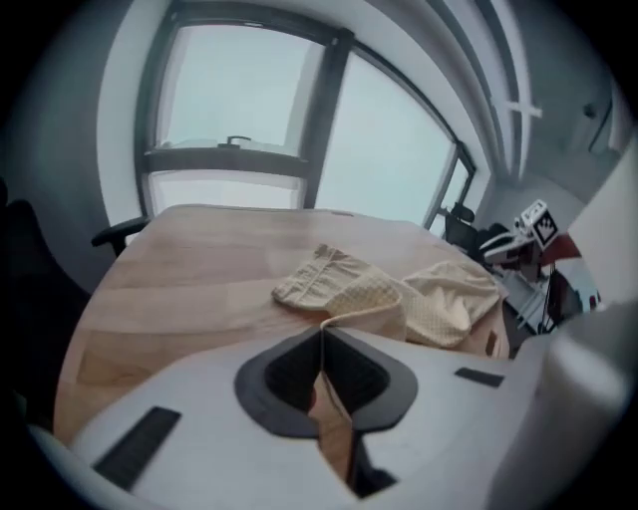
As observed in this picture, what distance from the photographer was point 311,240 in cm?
38.3

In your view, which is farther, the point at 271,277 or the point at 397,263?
the point at 397,263

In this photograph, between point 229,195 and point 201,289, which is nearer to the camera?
point 201,289

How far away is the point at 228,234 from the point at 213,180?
0.572 m

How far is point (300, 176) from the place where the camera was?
30.88 inches

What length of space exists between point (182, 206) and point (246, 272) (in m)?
0.420

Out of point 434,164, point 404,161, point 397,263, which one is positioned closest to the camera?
point 397,263

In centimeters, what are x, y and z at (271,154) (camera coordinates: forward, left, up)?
(67.4, 24.8, 50.8)

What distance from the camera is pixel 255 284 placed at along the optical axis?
0.219 meters

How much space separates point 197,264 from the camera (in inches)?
8.55

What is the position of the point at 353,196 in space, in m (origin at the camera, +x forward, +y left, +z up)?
(1.086, -0.255, 0.429)

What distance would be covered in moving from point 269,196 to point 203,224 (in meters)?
0.559

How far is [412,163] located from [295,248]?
1448mm

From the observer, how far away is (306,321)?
0.596ft

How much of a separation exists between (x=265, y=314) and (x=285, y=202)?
0.819 metres

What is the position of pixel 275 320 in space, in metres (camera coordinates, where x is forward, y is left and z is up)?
(0.178, 0.056, -0.086)

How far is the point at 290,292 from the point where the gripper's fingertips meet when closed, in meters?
0.100

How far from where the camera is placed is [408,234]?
0.671m

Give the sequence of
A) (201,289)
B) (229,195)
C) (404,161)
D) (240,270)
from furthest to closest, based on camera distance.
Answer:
(404,161), (229,195), (240,270), (201,289)

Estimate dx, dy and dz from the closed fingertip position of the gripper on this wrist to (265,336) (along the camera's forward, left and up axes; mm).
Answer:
(46, 71, -44)

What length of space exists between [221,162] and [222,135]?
0.500 ft

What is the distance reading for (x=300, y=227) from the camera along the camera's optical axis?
0.438m

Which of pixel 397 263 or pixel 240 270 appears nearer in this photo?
pixel 240 270

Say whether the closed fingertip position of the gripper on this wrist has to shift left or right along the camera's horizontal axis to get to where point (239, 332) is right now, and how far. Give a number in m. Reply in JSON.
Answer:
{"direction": "left", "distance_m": 0.101}

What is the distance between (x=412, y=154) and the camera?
107.2 cm

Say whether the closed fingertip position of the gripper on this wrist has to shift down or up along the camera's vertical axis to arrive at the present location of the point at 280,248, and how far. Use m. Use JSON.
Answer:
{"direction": "up", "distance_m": 0.063}

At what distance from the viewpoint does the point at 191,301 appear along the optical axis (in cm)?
16.0
